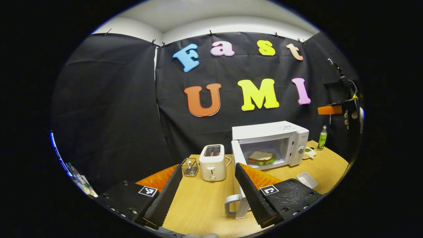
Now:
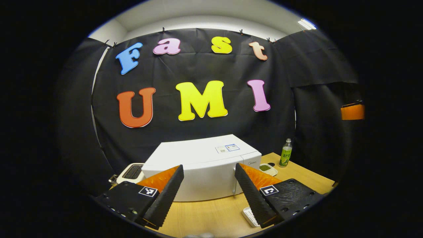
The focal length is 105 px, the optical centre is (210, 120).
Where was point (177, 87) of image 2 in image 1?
[238, 83]
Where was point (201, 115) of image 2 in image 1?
[259, 106]
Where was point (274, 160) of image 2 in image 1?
[313, 145]
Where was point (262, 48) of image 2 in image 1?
[297, 49]
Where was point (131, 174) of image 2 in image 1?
[210, 153]
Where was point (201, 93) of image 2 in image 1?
[258, 88]
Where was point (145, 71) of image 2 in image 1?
[207, 69]
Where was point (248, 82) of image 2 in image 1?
[292, 80]
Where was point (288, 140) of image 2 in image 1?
[324, 126]
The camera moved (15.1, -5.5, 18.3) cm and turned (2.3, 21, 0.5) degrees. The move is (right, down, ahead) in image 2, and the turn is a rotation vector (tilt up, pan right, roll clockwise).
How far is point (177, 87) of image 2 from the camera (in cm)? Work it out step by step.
Same point in image 1: (238, 83)
Lens distortion: too large to triangulate
Depth by eye ≈ 63.9 cm
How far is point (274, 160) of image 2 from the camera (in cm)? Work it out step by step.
Same point in image 1: (313, 145)
Lens distortion: too large to triangulate
Depth by eye ≈ 56.9 cm
